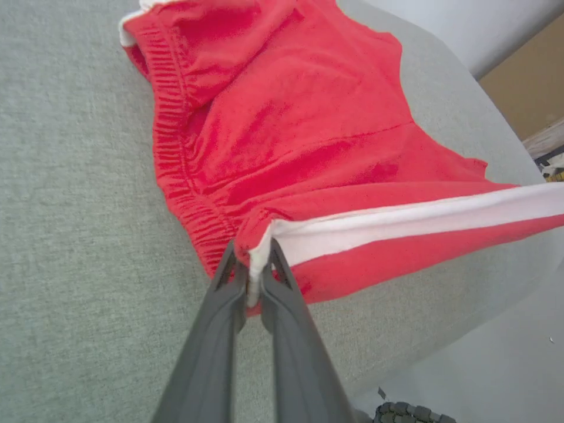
measured depth of the point at (385, 156):
9.4 inches
the point at (100, 46) distance to camera:
6.6 inches
Euclidean the point at (359, 33)–the point at (189, 124):
9.2 inches
measured depth of the point at (421, 309):
9.6 inches
